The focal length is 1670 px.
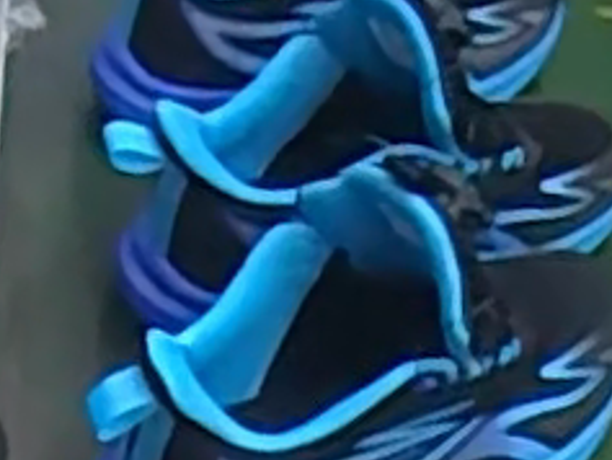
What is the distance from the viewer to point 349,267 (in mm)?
622

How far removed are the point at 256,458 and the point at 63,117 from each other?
25.9cm

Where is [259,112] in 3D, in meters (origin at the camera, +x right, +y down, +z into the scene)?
(-0.020, -0.049, 0.698)

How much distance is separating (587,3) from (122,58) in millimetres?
283

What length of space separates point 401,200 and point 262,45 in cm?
19.7

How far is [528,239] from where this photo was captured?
28.26 inches

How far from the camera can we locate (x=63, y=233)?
73.3cm

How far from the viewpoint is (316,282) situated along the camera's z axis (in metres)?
0.623

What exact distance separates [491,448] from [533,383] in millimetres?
32

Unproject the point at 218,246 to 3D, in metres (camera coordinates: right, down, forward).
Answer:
(-0.034, 0.007, 0.648)

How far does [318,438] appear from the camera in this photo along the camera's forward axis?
0.565m

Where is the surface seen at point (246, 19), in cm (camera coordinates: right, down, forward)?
(-2.6, -9.1, 72.0)

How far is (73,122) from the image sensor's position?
0.763 m

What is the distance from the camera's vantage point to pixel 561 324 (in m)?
0.665

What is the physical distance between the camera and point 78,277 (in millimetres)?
710

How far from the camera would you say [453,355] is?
569mm
